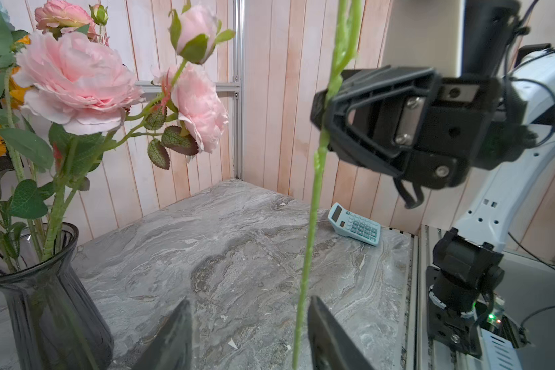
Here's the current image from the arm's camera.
Would moving the gripper 200 millimeters in its pointing direction leave it still before the dark ribbed vase at (48, 304)? Return JSON.
Answer: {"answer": false}
Does the dark ribbed vase at (48, 304) appear on the left or right relative to the tool tip? Return JSON.
Answer: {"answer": "left"}
